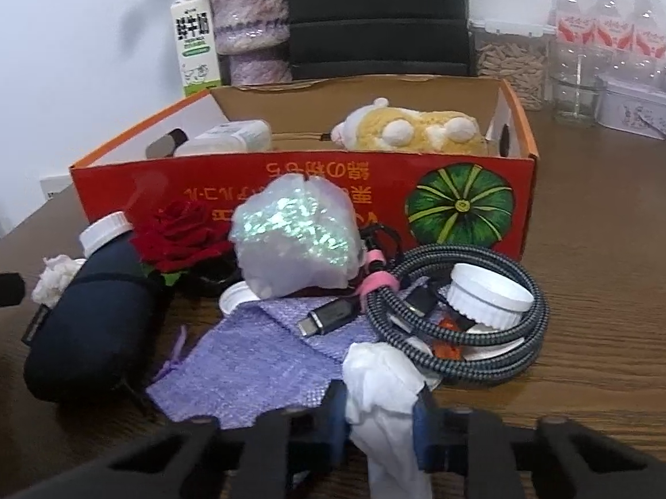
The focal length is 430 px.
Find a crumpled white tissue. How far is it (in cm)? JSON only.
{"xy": [383, 380], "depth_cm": 12.2}
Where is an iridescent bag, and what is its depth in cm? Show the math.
Location: (297, 236)
Edge pixels: (232, 243), (357, 225)
Span in the image = √((357 − 232)² + (243 − 225)²) = 126 px
Actual span ≈ 5.7 cm
Distance = focal length × actual span ÷ span in the image = 430 × 5.7 ÷ 126 = 19.5 cm
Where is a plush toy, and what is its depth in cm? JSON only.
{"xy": [411, 130], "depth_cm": 30.3}
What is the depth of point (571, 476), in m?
0.064
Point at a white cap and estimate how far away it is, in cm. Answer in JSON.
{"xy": [106, 233], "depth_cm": 23.8}
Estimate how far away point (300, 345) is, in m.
0.199
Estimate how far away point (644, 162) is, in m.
0.390
